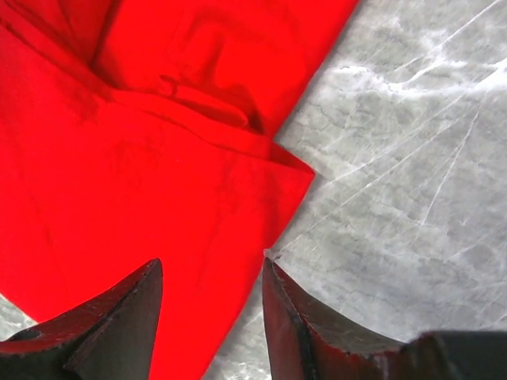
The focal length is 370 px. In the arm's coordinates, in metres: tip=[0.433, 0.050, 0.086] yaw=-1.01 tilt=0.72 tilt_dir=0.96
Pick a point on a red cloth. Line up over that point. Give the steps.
Red cloth: at (100, 143)
Spot straight below the gripper: (248, 236)
Offset right in the image ≈ -0.081 m
Offset up in the image ≈ 0.050 m
Image right, in the arm's axes = (cos(yaw), sin(yaw)) = (cos(-1.01), sin(-1.01)) = (0.532, -0.847)
Image up, in the arm's axes = (-sin(yaw), cos(yaw)) = (0.847, 0.532)
Move = offset right × image right + offset up × image up = -0.081 × (0.532, -0.847) + 0.050 × (0.847, 0.532) = (-0.001, 0.095) m
Goal = tip + move = (0.433, 0.050) + (-0.001, 0.095) = (0.432, 0.145) m
Distance to move = √((-0.001)² + 0.095²) = 0.095 m
Already lined up (within 0.02 m)? 0.095 ≥ 0.02, so no
